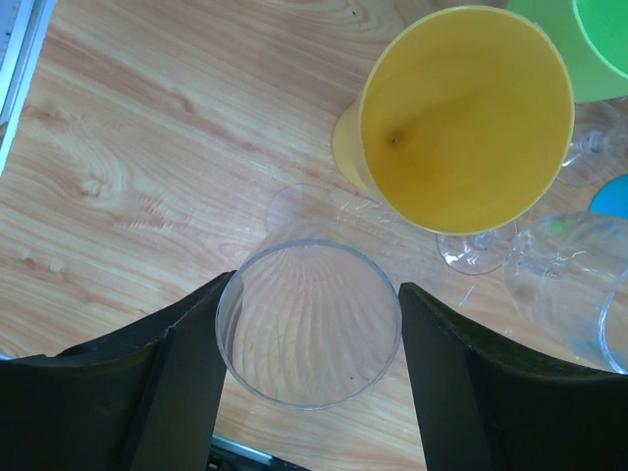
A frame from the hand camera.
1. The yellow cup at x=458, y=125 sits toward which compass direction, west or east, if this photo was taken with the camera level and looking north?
east
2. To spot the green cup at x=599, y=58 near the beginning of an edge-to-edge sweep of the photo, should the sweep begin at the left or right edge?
right
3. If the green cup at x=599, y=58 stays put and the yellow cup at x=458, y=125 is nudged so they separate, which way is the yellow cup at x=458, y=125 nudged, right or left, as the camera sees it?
left
